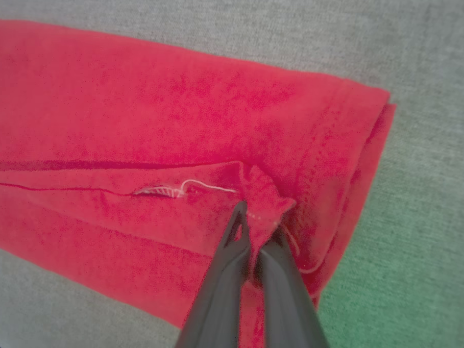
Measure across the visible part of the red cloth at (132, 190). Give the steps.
Physical span ≈ 12.9 cm
Opposite edges: (112, 297), (160, 44)
Apparent span = √((160 - 112)² + (297 - 44)²) = 258 px
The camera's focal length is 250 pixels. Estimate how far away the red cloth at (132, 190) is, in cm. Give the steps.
Distance = focal length · physical span / apparent span = 250 · 12.9 / 258 = 12.5 cm
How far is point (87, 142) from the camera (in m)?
0.126
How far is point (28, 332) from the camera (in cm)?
15.4
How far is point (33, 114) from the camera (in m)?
0.136
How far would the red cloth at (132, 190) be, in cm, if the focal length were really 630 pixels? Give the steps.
Distance = focal length · physical span / apparent span = 630 · 12.9 / 258 = 31.5 cm
